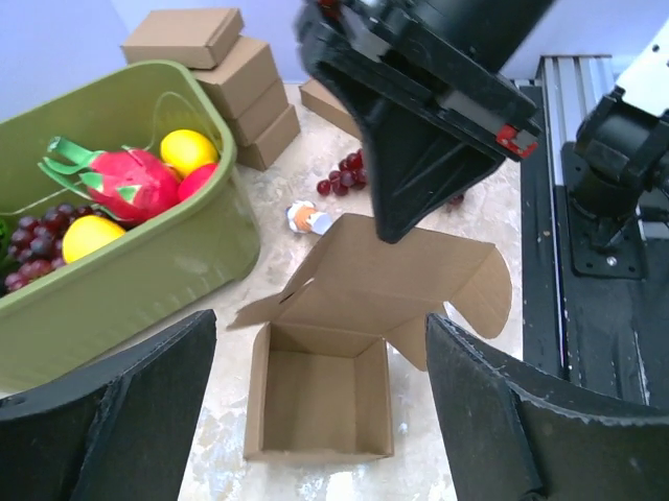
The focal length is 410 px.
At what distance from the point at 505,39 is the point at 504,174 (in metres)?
0.42

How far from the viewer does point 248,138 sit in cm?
54.5

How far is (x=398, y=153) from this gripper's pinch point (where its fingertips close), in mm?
88

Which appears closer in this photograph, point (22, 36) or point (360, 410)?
point (360, 410)

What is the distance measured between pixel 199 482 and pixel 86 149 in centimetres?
42.1

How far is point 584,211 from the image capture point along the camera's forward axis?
0.46 meters

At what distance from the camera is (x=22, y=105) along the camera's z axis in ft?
1.94

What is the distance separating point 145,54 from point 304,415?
1.516 ft

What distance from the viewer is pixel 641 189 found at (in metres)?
0.38

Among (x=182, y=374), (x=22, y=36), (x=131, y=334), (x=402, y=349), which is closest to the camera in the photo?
(x=182, y=374)

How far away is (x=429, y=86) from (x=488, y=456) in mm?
127

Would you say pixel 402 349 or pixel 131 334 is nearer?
pixel 402 349

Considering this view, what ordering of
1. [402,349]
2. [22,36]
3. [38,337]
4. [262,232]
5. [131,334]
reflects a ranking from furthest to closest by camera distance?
[22,36]
[262,232]
[131,334]
[38,337]
[402,349]

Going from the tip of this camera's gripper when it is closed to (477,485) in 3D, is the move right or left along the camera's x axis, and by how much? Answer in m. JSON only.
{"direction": "right", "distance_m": 0.040}

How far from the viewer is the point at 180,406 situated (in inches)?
4.50

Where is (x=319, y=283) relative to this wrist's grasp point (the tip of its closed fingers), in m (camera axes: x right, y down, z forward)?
(-0.006, -0.006, 0.111)

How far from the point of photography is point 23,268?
472 mm

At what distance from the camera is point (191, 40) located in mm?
476

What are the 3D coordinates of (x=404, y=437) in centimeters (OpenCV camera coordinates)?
(5.9, 17.2, 37.8)

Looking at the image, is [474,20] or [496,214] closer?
[474,20]

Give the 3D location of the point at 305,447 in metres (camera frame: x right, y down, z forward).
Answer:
(-0.032, 0.174, 0.365)

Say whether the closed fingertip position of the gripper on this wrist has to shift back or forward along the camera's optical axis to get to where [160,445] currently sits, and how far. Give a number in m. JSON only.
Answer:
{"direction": "back", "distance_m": 0.047}

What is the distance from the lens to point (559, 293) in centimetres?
43.3

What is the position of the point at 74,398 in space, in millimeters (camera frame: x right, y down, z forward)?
(-48, 26, 73)

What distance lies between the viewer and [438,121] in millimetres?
163

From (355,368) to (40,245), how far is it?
384 millimetres

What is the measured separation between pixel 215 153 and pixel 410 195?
0.40m
